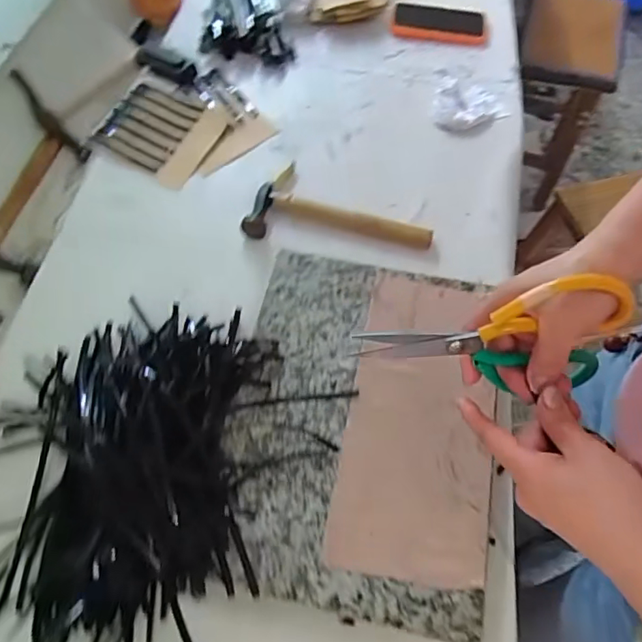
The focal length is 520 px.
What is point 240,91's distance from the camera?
836mm

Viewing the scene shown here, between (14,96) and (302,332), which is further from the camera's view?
(14,96)

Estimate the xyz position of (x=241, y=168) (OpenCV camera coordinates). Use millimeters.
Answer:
(-117, -223, 762)

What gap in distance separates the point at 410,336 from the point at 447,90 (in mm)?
580

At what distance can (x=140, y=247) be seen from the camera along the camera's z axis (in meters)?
0.71

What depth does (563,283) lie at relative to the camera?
348 millimetres

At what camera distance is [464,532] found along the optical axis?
49.1cm

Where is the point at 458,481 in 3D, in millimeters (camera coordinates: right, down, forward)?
(138, 162, 522)

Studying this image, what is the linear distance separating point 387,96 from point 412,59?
0.10m

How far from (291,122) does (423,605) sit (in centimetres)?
67.2

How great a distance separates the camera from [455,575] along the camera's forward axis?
18.65 inches

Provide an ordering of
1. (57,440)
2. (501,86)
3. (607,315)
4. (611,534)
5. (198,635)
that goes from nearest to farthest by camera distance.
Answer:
1. (611,534)
2. (607,315)
3. (198,635)
4. (57,440)
5. (501,86)

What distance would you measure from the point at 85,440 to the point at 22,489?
81mm

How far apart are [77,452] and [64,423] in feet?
0.13

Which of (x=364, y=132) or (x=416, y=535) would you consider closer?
(x=416, y=535)

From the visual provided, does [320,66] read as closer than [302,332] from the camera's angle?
No

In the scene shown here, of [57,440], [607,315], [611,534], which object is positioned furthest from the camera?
[57,440]

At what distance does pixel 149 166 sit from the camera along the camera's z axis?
29.87 inches

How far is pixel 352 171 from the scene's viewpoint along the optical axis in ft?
2.47

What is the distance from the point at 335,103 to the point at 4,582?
0.74 m

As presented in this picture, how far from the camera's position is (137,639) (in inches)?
18.30

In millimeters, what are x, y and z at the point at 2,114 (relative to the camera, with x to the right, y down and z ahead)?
(-478, -310, 781)

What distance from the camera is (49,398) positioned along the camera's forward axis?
569 millimetres
